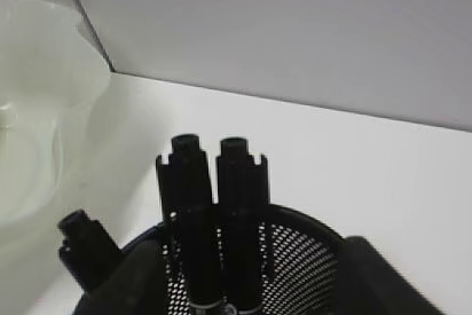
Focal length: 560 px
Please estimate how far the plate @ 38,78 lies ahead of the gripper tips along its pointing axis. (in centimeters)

23

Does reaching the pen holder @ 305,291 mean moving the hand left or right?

right

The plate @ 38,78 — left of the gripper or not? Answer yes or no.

yes

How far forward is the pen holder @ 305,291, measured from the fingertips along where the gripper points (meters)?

0.03

